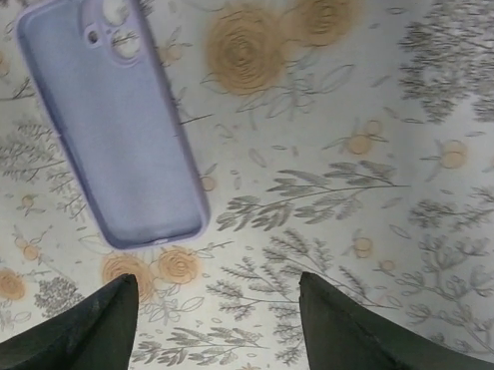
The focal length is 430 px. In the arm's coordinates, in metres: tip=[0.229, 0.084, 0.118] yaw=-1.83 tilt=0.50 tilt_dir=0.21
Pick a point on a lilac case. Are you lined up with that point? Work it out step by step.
Lilac case: at (102, 91)
Spot straight below the gripper: (266, 181)
Offset right in the image ≈ -0.096 m
Offset up in the image ≈ 0.050 m
Image right, in the arm's axes = (cos(yaw), sin(yaw)) = (cos(-1.83), sin(-1.83)) = (-0.256, -0.967)
Image up, in the arm's axes = (-sin(yaw), cos(yaw)) = (0.967, -0.256)
Move = offset right × image right + offset up × image up = -0.096 × (-0.256, -0.967) + 0.050 × (0.967, -0.256) = (0.073, 0.080) m
Target = tip + move = (0.229, 0.084) + (0.073, 0.080) = (0.302, 0.164) m
Distance to move = √(0.073² + 0.080²) = 0.108 m
Lined up (within 0.02 m)? 0.108 ≥ 0.02, so no
